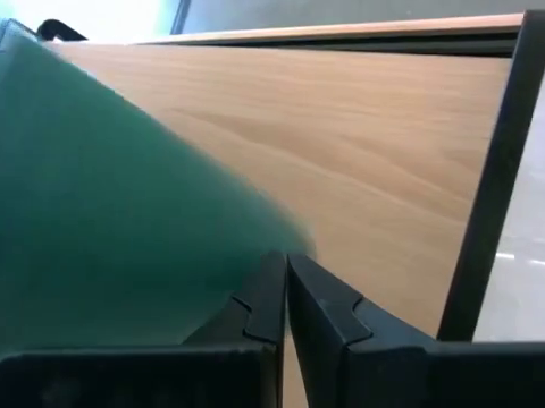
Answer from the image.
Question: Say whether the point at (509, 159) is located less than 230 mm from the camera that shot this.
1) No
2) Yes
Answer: 2

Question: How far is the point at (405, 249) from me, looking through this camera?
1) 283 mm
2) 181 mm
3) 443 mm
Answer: 2

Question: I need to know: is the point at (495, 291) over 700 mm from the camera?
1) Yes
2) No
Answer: 2

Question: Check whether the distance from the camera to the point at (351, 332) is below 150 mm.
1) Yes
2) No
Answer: 1

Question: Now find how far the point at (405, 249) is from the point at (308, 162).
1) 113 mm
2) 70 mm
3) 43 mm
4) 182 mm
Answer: 2

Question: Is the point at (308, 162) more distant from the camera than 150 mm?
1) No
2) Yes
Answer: 2

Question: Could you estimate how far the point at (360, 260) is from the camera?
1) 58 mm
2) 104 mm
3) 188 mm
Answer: 3

